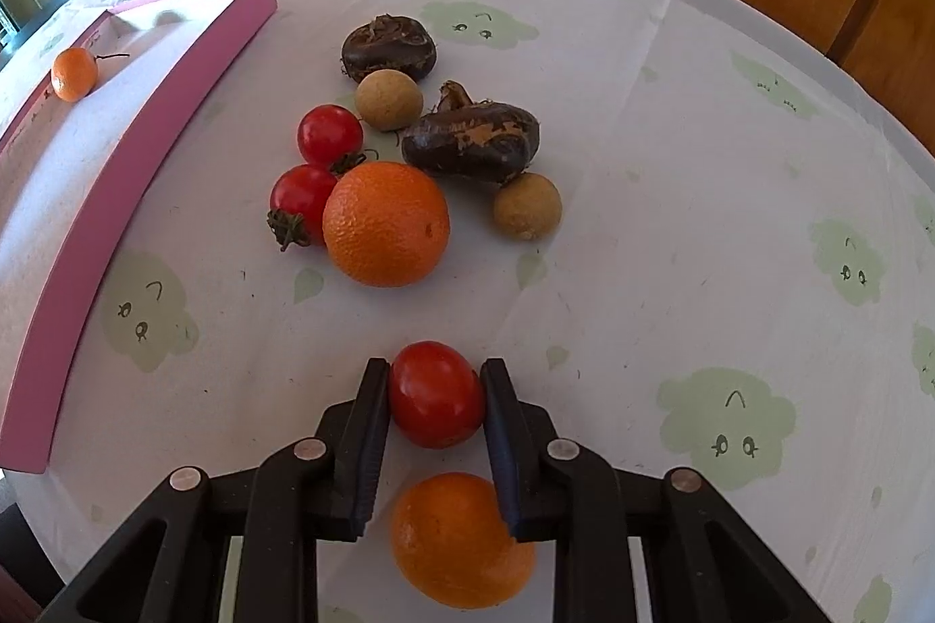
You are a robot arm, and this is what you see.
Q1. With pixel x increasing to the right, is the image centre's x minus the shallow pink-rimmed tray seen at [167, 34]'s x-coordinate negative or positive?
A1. positive

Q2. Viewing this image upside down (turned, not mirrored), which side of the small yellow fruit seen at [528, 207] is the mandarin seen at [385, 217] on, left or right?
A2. right

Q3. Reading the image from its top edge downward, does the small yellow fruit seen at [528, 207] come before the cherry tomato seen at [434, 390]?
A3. yes

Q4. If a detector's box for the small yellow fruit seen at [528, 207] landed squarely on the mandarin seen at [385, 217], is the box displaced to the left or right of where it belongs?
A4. left

